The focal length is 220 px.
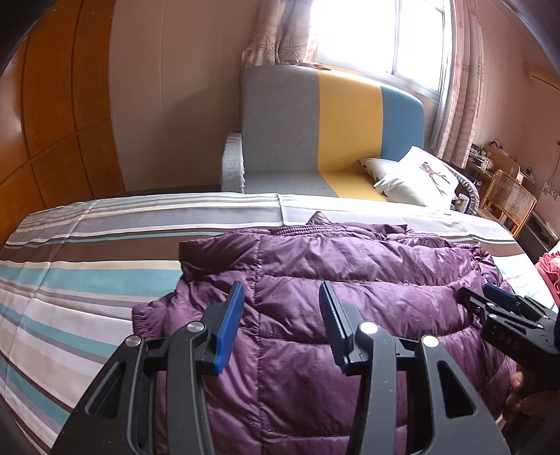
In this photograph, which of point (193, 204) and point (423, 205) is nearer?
point (193, 204)

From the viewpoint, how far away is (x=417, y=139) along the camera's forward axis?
1.036 metres

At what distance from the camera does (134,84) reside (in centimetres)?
87.3

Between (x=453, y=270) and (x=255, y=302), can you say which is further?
(x=453, y=270)

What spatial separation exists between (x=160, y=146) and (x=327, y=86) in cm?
106.6

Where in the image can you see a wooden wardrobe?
[53, 123]

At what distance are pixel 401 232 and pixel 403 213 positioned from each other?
14.6 cm

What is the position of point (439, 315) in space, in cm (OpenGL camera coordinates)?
(12.7, -6.4, -12.8)

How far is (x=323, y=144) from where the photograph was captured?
0.975 metres

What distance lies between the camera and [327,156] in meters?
1.004

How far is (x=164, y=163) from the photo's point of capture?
4.074 ft

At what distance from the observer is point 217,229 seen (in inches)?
12.14

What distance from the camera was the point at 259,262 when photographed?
0.184 meters

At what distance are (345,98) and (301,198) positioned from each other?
835 mm

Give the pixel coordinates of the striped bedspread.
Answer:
(88, 273)

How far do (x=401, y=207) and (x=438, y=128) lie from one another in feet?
4.583

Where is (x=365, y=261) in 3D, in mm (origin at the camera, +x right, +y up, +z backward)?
(75, -23, -177)

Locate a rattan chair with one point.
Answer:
[508,203]

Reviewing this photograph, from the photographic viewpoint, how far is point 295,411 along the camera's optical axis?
9.1cm

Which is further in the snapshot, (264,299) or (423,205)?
(423,205)
